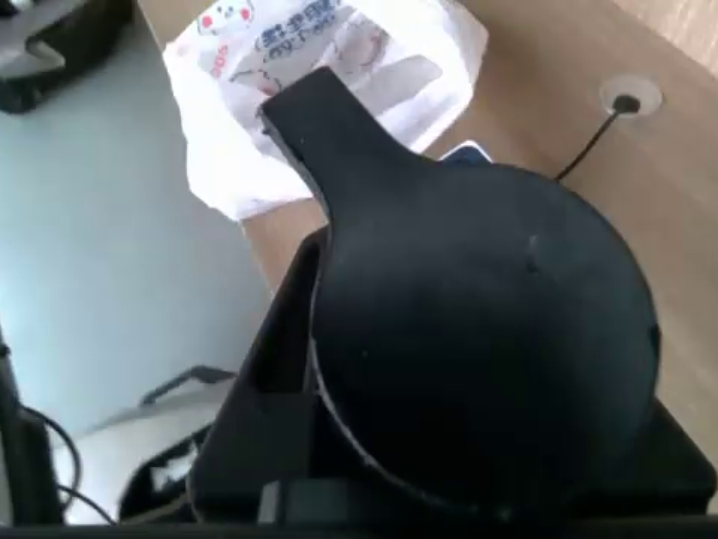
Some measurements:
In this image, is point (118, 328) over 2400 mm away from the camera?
Nope
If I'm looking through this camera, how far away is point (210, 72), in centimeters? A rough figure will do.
52
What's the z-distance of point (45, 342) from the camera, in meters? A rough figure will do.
1.32
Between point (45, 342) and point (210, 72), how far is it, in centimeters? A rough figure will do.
112
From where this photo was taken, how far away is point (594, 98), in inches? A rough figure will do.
19
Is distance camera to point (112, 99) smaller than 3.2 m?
Yep
